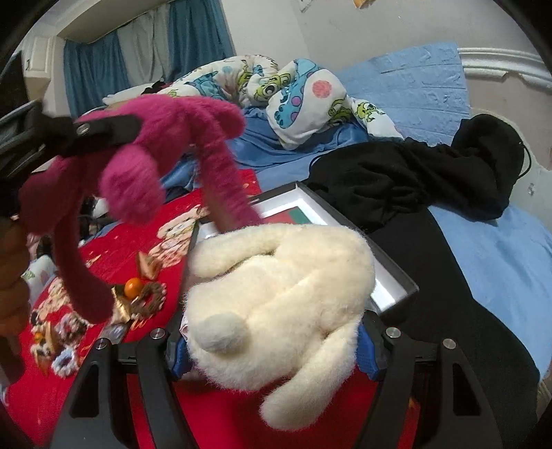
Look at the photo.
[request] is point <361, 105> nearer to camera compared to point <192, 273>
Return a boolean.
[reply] False
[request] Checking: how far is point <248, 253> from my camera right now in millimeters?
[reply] 95 millimeters.
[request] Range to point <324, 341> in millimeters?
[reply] 74 millimeters.
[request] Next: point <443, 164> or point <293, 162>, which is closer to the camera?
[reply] Point <443, 164>.
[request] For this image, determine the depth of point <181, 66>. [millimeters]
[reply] 1339 millimeters.
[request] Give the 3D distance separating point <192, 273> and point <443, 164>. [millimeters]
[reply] 362 millimeters.
